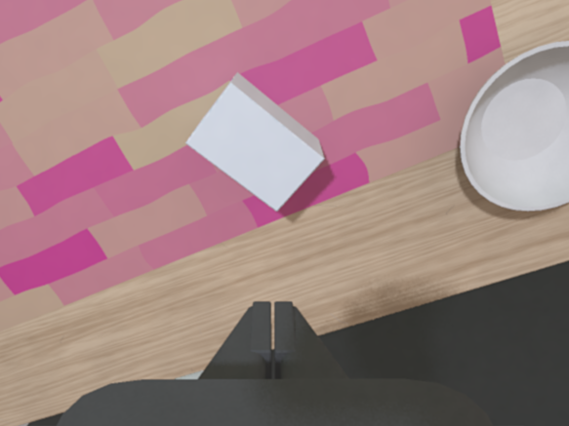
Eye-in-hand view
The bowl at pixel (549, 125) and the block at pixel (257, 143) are 22 centimetres apart.
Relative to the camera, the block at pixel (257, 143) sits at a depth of 30 centimetres.
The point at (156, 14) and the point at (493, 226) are 31 centimetres apart.
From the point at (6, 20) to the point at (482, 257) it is 41 centimetres.
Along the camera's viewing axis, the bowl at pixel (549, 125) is 35 centimetres out.
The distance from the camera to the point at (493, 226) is 39 centimetres.
